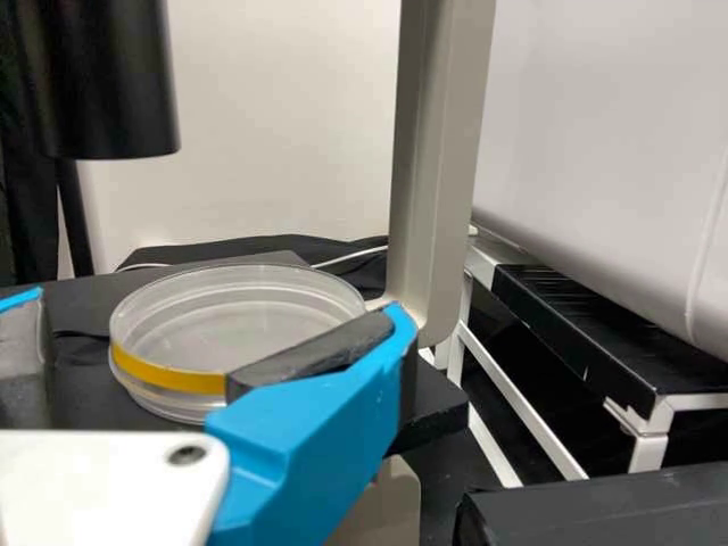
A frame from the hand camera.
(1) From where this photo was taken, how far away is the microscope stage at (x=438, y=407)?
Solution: 16.4 cm
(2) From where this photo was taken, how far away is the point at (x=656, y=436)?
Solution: 20.8 cm
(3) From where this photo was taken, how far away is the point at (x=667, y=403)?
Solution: 20.4 cm
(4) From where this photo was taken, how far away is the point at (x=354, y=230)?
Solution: 73.2 cm
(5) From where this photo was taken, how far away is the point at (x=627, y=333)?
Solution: 25.1 cm
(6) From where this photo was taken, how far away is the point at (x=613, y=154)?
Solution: 23.9 cm
